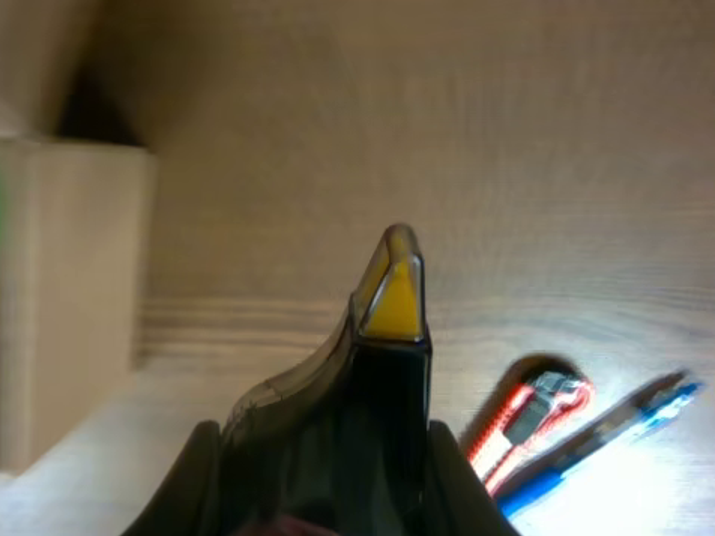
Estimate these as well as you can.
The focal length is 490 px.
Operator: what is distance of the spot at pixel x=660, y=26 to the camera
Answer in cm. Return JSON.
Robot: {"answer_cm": 23.6}
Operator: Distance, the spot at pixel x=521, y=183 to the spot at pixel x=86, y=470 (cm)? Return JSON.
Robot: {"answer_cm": 31.3}
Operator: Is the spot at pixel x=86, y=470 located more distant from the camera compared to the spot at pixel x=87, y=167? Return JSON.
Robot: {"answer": true}
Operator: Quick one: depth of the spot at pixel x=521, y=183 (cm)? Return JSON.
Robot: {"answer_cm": 25.3}
